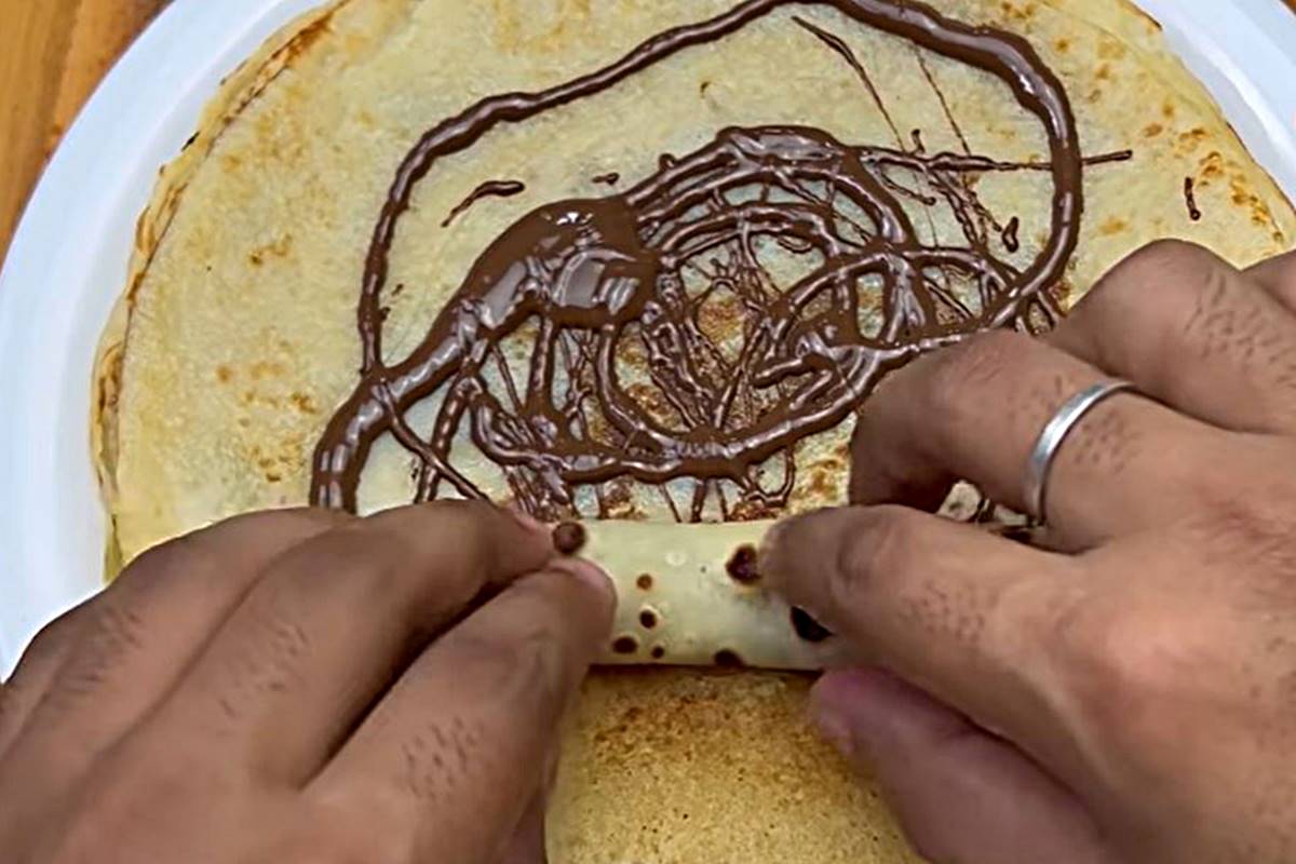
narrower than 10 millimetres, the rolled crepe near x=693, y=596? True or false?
false
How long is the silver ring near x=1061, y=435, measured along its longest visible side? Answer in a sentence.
I'd put the silver ring near x=1061, y=435 at 19 millimetres.
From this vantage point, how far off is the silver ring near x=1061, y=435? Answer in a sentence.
I'd estimate 342 millimetres.
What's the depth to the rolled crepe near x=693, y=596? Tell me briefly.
442 millimetres from the camera.
